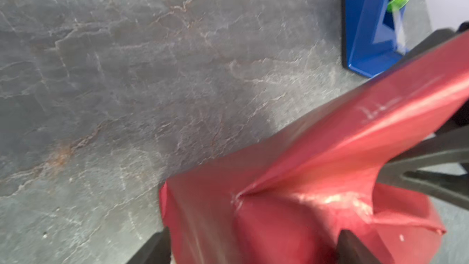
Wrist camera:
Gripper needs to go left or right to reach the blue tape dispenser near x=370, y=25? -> right
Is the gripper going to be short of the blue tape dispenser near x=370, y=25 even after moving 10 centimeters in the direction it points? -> yes
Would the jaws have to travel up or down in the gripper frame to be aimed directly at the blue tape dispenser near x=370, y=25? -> up
